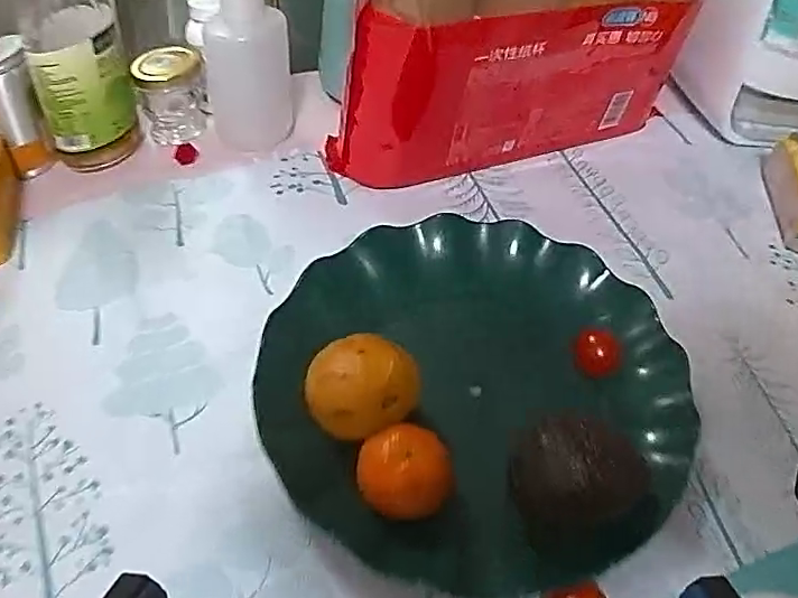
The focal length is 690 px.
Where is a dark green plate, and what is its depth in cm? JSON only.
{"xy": [489, 309], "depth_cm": 41.0}
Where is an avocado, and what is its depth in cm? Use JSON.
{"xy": [576, 470], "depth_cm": 30.3}
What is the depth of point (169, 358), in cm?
38.5
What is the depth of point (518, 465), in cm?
31.2
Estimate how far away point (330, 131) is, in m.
0.509
